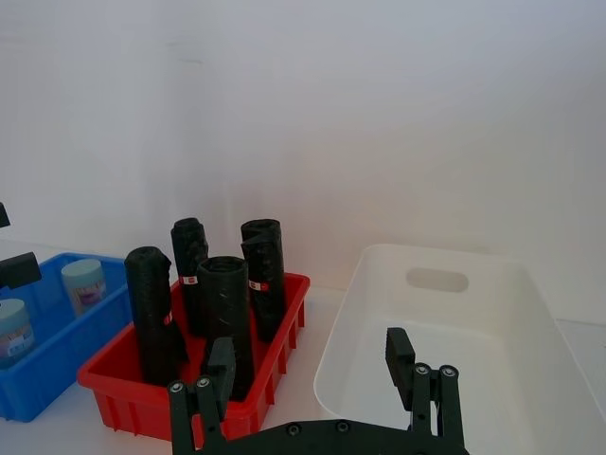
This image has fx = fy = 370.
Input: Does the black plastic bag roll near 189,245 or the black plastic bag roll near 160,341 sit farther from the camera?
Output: The black plastic bag roll near 189,245
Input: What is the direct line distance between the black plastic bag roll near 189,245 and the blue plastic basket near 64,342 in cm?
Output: About 17.0 centimetres
